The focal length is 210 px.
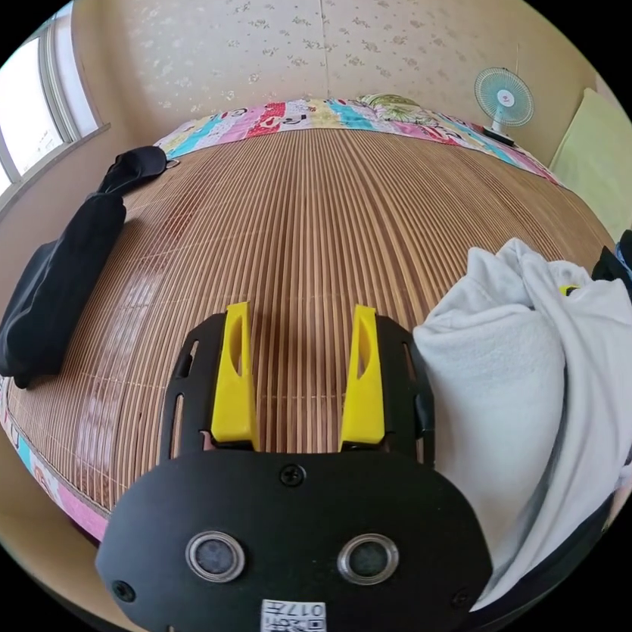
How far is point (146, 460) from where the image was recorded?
0.479 ft

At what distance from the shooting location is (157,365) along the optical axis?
20.2 centimetres

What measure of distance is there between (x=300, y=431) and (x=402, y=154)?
0.72m

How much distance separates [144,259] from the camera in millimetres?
300

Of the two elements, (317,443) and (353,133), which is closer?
(317,443)

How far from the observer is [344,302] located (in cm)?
24.0

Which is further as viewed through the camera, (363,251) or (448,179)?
(448,179)

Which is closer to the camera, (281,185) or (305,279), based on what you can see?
(305,279)

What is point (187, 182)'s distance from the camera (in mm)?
452

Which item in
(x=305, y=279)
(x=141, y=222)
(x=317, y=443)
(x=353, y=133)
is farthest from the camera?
(x=353, y=133)

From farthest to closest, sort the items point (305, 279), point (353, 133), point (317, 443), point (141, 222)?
1. point (353, 133)
2. point (141, 222)
3. point (305, 279)
4. point (317, 443)

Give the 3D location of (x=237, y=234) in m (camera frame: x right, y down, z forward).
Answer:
(-0.124, -0.130, 0.311)

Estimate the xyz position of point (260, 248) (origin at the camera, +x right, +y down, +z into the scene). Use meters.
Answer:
(-0.078, -0.096, 0.290)

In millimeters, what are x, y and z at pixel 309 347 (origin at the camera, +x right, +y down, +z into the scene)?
(-7, 31, 213)

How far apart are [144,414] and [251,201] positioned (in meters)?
0.38

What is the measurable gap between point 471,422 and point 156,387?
1.056ft

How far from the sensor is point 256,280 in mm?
259

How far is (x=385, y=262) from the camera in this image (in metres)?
0.27

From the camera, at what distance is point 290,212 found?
335 millimetres

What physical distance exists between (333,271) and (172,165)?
806mm

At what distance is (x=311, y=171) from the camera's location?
41.9 cm

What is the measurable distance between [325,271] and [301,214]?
13.4cm

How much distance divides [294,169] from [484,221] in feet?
1.41
